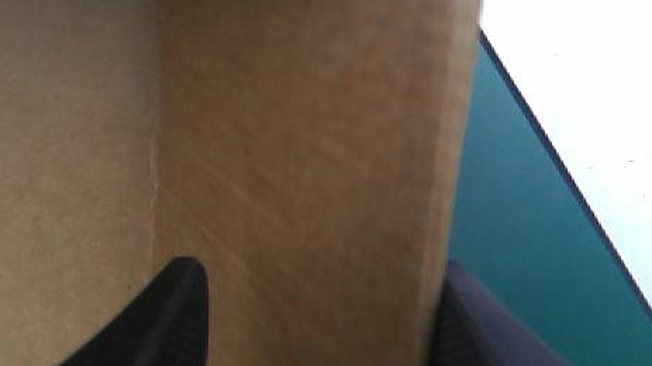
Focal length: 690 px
The box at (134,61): does the gripper go up or down in its camera picture to point straight at it? up
How far does the TCP still need to travel forward to reach the level of the box (centimeters)? Roughly is fine. Leave out the unit. 8
By how much, and which way, is the box off to the side of the gripper (centimeters)? Roughly is fine. Leave out the unit. Count right as positive. -5
